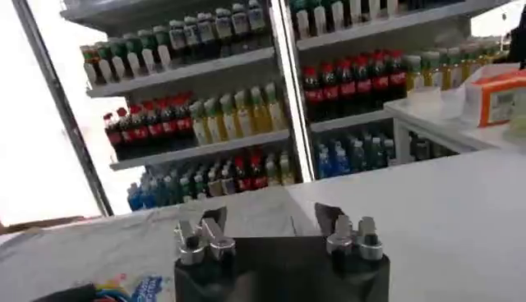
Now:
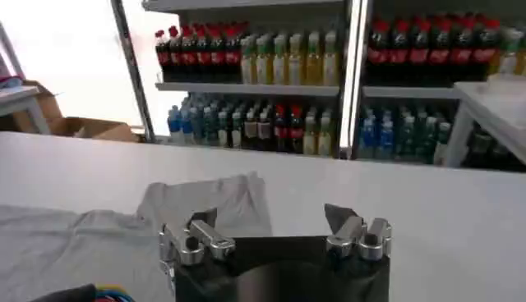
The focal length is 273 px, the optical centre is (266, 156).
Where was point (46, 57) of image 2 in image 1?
out of view
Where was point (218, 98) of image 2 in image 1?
[176, 166]
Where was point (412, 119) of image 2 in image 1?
[360, 143]
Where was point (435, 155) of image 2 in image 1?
hidden
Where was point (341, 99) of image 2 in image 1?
[294, 140]
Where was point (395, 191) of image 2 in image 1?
[358, 195]
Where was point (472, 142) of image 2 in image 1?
[415, 151]
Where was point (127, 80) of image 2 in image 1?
[79, 170]
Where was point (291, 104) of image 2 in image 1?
[249, 155]
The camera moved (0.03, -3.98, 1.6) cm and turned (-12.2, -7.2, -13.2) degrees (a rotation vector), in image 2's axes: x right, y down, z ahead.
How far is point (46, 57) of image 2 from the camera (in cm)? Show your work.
Match in image 1: out of view, so can't triangulate
Depth ≈ 229.6 cm
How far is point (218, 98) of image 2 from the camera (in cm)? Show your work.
Match in image 1: (176, 166)
Lens distortion: small
Without the rotation = (176, 166) rotated by (12.2, 7.2, 13.2) degrees = (218, 92)
Shift in y = 92 − 98 = -6 px, too small to triangulate
Depth ≈ 151.7 cm
